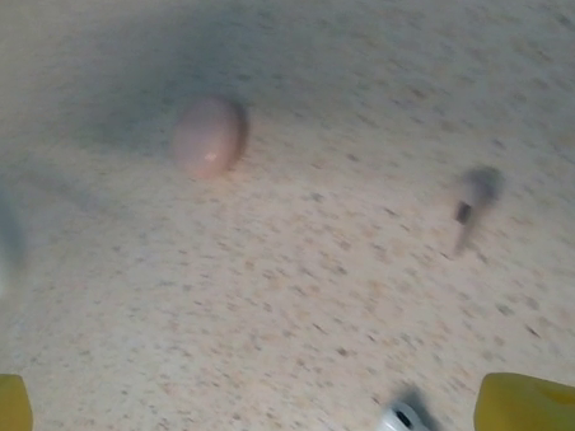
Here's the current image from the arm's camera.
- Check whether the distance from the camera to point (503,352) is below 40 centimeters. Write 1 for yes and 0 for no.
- 1
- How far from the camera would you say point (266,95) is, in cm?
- 27.7 centimeters
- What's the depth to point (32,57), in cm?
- 44.4 centimeters
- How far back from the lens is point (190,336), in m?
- 0.281 meters
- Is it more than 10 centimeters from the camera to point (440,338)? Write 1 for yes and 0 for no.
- 1
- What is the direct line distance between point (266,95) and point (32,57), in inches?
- 11.5 inches
